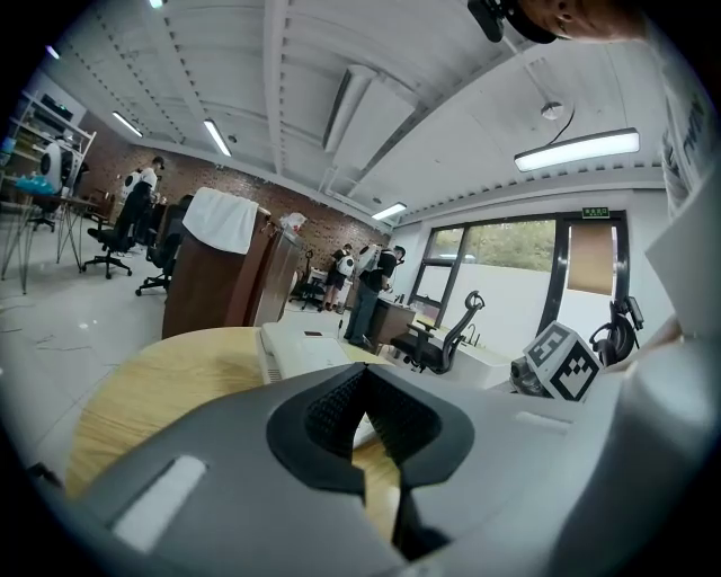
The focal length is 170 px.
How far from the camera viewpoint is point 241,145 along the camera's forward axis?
2626mm

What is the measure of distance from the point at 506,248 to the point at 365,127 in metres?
2.60

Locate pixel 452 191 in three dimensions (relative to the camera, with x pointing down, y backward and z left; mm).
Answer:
(-1610, -2517, -1567)

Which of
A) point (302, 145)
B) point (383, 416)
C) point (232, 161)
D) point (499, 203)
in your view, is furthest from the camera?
point (232, 161)

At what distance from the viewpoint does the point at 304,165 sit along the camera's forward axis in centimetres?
309.1

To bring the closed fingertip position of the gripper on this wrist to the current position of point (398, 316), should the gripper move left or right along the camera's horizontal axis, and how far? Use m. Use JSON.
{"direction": "right", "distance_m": 0.474}

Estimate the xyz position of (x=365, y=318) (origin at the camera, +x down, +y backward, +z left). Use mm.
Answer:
(456, -2217, -53)

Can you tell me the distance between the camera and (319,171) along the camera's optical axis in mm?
3240

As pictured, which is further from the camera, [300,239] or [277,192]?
[277,192]

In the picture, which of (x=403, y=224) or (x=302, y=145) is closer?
(x=302, y=145)

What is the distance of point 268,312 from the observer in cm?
121.7

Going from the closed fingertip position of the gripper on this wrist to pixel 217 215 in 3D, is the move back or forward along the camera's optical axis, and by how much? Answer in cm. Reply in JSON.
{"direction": "forward", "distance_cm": 45.8}

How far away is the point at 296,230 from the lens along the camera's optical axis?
1254mm

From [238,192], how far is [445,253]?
4855mm

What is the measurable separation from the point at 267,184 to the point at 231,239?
4.01m

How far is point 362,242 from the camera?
4430 millimetres

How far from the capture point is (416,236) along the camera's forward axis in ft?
12.31

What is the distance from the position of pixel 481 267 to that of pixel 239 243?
3.10 metres

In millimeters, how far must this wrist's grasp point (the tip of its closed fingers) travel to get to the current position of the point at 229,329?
377

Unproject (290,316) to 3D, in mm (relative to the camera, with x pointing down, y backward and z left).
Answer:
(499, -2495, 1109)

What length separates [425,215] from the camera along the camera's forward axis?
11.209 feet

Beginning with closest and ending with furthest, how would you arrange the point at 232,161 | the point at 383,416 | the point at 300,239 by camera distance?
the point at 383,416 → the point at 300,239 → the point at 232,161

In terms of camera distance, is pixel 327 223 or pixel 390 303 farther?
pixel 327 223

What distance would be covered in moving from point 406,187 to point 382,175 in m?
0.52

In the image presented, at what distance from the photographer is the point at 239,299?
2.434 ft

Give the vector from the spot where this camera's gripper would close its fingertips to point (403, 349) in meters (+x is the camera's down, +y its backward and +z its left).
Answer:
(0.508, -1.256, -0.351)

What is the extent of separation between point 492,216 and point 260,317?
11.158ft
